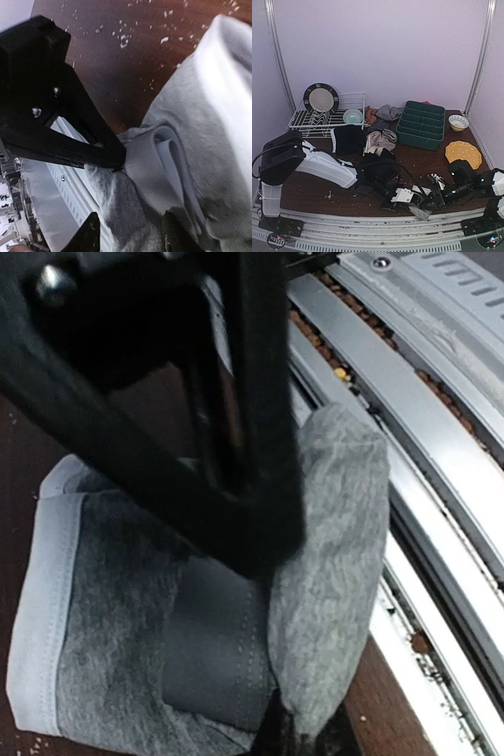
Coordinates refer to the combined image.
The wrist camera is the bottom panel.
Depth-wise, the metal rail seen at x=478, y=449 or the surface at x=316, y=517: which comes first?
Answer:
The surface at x=316, y=517
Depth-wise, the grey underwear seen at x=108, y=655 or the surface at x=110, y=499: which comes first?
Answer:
The grey underwear seen at x=108, y=655
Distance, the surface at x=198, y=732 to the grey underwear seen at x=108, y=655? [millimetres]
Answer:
Approx. 42 mm
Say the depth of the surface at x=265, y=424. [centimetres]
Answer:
Approx. 7 cm
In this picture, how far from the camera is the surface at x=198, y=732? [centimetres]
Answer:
Approx. 11 cm
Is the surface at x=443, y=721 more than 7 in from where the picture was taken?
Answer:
No
